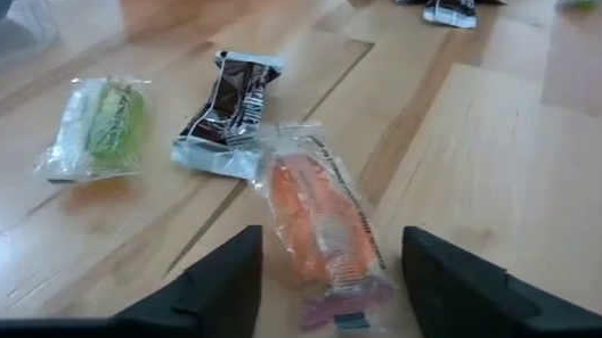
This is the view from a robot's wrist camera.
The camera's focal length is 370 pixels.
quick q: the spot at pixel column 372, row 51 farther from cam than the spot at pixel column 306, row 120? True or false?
True
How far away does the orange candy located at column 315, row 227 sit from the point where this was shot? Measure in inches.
4.1
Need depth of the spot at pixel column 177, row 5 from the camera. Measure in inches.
9.8
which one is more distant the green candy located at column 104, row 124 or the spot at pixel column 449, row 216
green candy located at column 104, row 124
